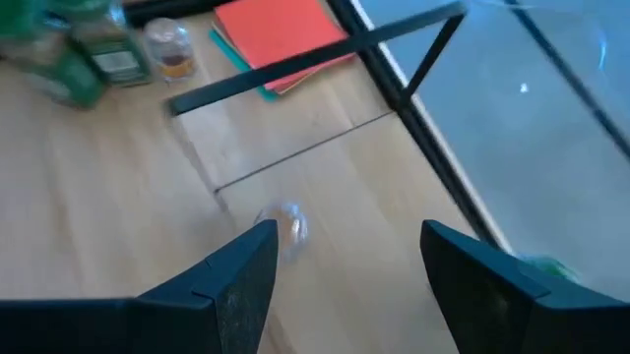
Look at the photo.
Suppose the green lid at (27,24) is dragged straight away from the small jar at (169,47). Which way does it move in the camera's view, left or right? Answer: Left
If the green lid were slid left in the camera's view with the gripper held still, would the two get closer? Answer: No
